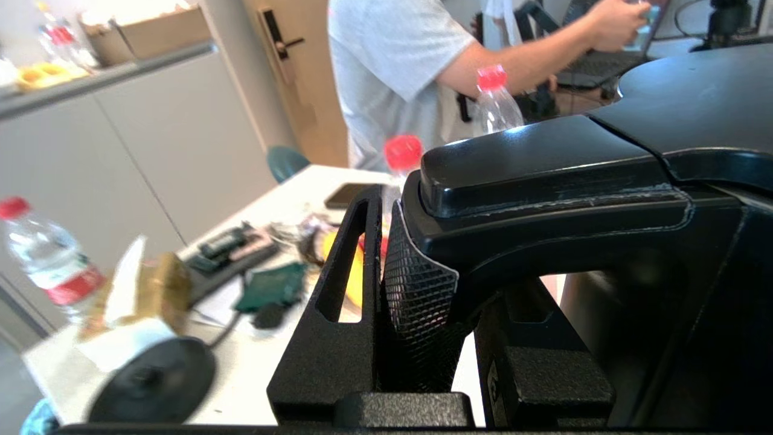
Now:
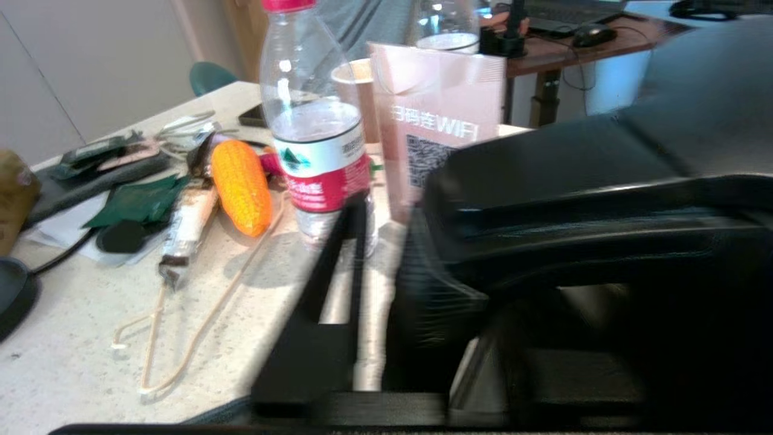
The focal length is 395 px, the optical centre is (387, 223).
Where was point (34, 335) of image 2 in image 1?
[225, 395]
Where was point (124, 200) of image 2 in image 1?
[260, 286]
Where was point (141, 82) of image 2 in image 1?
[215, 164]
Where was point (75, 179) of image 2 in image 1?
[212, 268]
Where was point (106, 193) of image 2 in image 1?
[239, 278]
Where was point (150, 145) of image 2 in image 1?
[262, 234]
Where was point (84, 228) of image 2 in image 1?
[235, 310]
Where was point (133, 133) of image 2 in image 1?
[244, 224]
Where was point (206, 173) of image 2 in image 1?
[318, 258]
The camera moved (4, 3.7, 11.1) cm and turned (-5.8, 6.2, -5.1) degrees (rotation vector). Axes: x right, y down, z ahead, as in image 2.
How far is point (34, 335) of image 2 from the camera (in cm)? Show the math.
Match in image 1: (225, 395)
Lens distortion: small
Corrected for the turn = (225, 395) rotated by (5.8, -6.2, 5.1) degrees = (166, 340)
Shift in x = 166 − 34 = 132 px
Pixels from centre = 166 − 387 = -221 px
Depth = (focal length × move right − pixels from centre × move ahead) / shift = (395 × 4 − (-221) × 11.1) / 132 = (1580 − (-2453.1)) / 132 = 4033.1 / 132 = 30.6 cm
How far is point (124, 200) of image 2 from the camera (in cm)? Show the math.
Match in image 1: (260, 286)
Lens distortion: small
Corrected for the turn = (260, 286) rotated by (5.8, -6.2, 5.1) degrees = (209, 234)
Shift in x = 209 − 124 = 85 px
Pixels from centre = 209 − 387 = -178 px
Depth = (focal length × move right − pixels from centre × move ahead) / shift = (395 × 4 − (-178) × 11.1) / 85 = (1580 − (-1975.8)) / 85 = 3555.8 / 85 = 41.8 cm
